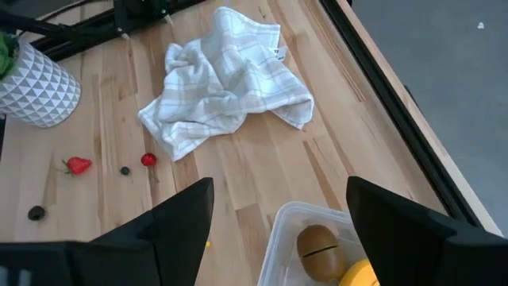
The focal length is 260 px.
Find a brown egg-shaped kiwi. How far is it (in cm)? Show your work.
Pixel: (316, 238)
Endpoints: (297, 244), (332, 232)
Size in pixels = √((332 - 297)² + (244 - 232)²) = 37 px
Real size ≈ 4.5 cm
Depth = focal length × real size / size in pixels = 260 × 4.5 / 37 = 31.6 cm
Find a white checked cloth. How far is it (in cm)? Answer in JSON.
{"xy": [228, 80], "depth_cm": 43.2}
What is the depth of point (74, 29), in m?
0.57
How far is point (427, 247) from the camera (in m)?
0.06
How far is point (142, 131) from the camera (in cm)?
48.4
